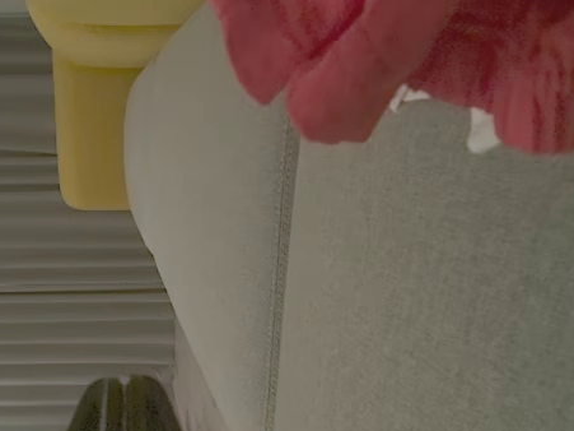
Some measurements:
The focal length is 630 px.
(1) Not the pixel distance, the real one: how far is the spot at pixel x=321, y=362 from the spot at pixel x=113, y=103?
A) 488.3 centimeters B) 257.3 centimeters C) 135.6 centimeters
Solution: B
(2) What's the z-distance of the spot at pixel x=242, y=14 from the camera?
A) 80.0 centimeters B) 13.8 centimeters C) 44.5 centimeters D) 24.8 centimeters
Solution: B
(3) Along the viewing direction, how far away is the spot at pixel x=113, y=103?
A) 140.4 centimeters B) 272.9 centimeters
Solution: B
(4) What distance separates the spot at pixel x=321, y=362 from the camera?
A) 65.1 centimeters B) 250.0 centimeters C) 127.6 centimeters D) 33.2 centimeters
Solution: D
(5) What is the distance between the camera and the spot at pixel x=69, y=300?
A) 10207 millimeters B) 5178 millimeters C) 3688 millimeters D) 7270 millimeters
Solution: C
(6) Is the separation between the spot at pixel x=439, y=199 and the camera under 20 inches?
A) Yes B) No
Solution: A
